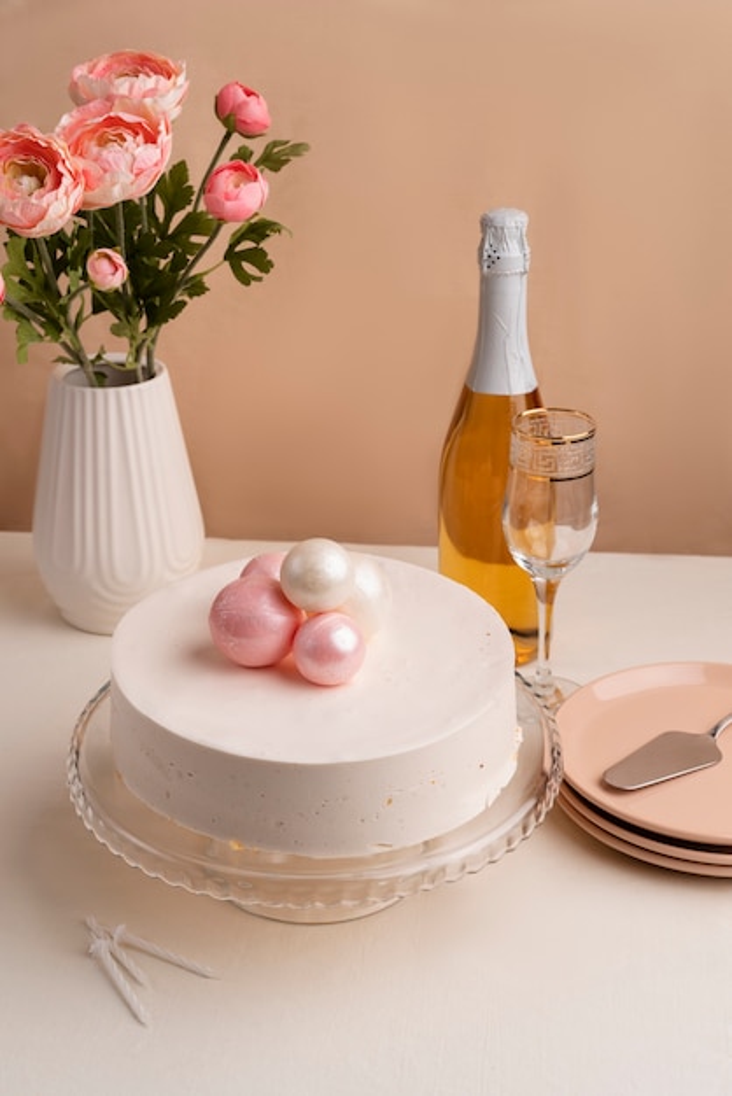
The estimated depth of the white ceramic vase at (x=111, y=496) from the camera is 148.2 cm.
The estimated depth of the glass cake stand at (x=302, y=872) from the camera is 116.7 cm.
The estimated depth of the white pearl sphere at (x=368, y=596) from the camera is 123.9 cm.
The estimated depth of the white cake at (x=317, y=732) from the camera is 117.2 cm.
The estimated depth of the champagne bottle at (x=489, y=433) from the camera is 147.0 cm.
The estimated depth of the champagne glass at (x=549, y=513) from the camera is 136.1 cm.
